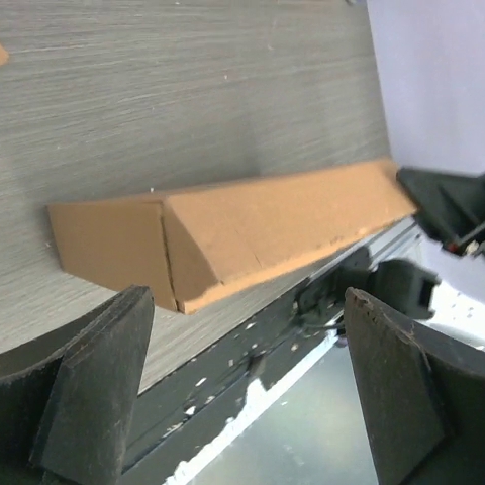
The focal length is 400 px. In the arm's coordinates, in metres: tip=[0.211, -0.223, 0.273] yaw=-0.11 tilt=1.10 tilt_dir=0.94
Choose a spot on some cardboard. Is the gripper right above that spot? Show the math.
Cardboard: at (198, 243)
Spot straight below the gripper: (38, 268)
Offset right in the image ≈ 0.022 m
Offset up in the image ≈ 0.021 m
Image right, in the arm's axes = (cos(yaw), sin(yaw)) = (cos(-0.11), sin(-0.11)) = (0.994, -0.110)
Image up, in the arm's axes = (-sin(yaw), cos(yaw)) = (0.110, 0.994)
Move = offset right × image right + offset up × image up = 0.022 × (0.994, -0.110) + 0.021 × (0.110, 0.994) = (0.024, 0.018) m
Goal = tip + move = (0.211, -0.223) + (0.024, 0.018) = (0.235, -0.205) m
Length of the move = √(0.024² + 0.018²) = 0.030 m
Lined up (within 0.02 m)? 0.030 ≥ 0.02, so no
